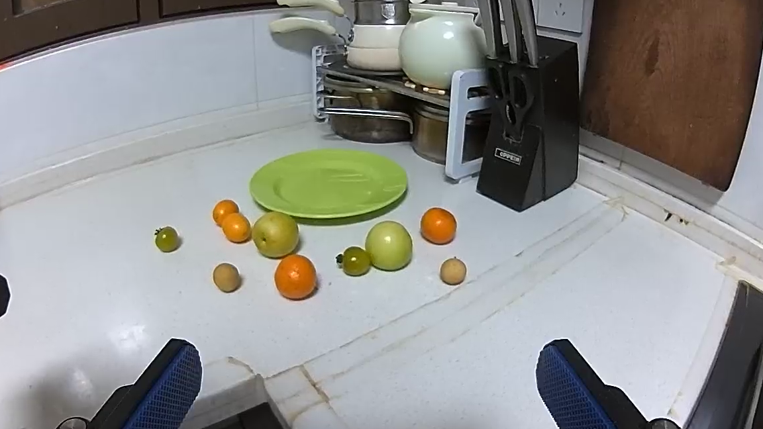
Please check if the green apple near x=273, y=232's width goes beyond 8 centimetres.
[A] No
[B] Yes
A
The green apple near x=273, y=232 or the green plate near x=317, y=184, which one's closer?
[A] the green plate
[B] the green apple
B
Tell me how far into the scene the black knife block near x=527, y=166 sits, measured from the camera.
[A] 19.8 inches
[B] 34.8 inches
A
